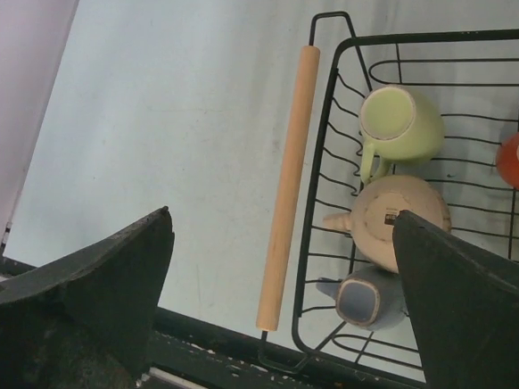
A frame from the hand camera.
How far in front of the end effector tip, along its axis, is the yellow-green cup?
[1] 0.111 m
[2] 0.534 m
[3] 0.317 m
[4] 0.188 m
-> [4]
Give the horizontal offset in the image from the fingertips to the yellow-green cup.
[1] right by 0.114 m
[2] left by 0.114 m
-> [1]
